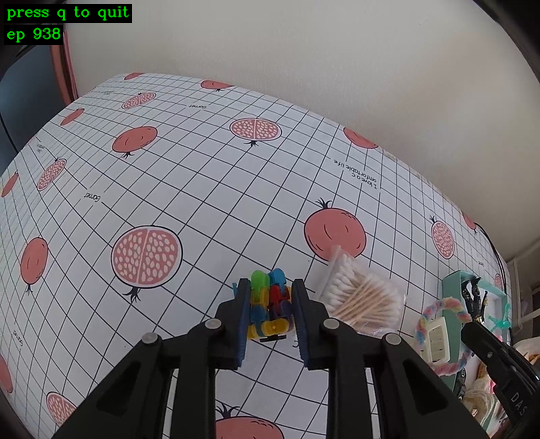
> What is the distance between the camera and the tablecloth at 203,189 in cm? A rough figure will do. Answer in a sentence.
Relative to the camera, the tablecloth at 203,189 sits at a depth of 20 centimetres.
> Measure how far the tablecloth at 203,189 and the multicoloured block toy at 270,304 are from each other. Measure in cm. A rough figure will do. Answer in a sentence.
Measured point to point, the tablecloth at 203,189 and the multicoloured block toy at 270,304 are 14 centimetres apart.
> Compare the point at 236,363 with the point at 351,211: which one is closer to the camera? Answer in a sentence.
Depth-wise, of the point at 236,363 and the point at 351,211, the nearer is the point at 236,363.
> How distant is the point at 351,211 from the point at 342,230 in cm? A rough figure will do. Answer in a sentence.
Between the point at 342,230 and the point at 351,211, the distance is 3 centimetres.
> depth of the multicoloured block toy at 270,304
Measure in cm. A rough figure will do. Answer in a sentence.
From the look of it, the multicoloured block toy at 270,304 is 12 centimetres from the camera.
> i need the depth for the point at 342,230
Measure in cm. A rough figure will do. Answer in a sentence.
Relative to the camera, the point at 342,230 sits at a depth of 21 centimetres.
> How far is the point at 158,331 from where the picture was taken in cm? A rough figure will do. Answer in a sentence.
The picture puts the point at 158,331 at a depth of 13 centimetres.
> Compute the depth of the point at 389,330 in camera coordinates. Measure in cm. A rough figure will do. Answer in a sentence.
The z-distance from the camera to the point at 389,330 is 14 centimetres.
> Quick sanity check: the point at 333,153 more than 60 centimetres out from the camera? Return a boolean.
False
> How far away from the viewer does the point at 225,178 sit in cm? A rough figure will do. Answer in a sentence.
In camera coordinates, the point at 225,178 has a depth of 21 centimetres.
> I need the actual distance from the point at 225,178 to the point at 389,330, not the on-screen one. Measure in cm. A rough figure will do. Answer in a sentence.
The distance from the point at 225,178 to the point at 389,330 is 22 centimetres.
